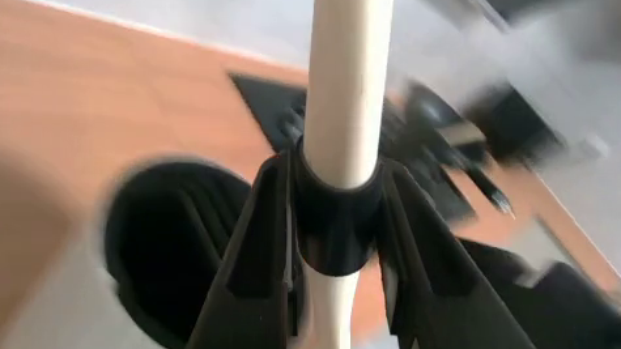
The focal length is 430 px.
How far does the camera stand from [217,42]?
2.750 ft

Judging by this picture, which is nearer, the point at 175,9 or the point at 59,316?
the point at 59,316

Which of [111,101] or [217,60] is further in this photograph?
[217,60]

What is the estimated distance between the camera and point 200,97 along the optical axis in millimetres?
688

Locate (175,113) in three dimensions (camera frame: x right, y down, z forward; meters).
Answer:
(-0.197, -0.091, 0.621)

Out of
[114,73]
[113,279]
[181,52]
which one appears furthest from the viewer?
[181,52]

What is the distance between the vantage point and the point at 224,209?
268 mm

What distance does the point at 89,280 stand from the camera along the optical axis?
8.19 inches

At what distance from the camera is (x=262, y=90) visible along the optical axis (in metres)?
0.844

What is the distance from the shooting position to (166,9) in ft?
2.302

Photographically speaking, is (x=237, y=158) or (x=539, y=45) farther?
(x=539, y=45)

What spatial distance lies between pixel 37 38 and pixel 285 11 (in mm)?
465

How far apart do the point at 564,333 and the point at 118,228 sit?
0.211m

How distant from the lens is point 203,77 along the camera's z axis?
0.729 m

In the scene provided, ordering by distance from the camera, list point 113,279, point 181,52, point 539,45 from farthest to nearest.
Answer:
point 539,45 > point 181,52 > point 113,279

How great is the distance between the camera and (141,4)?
67.2cm

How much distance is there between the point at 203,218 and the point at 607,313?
0.206m

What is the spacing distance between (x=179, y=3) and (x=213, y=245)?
23.06 inches

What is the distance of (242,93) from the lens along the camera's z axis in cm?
79.0

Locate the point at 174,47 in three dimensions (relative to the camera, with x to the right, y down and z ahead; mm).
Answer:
(-233, -218, 726)

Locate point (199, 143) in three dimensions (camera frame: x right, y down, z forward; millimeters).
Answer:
(-162, -46, 619)

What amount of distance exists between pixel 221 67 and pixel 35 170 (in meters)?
0.447

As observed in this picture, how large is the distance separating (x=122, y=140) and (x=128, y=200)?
0.321 m
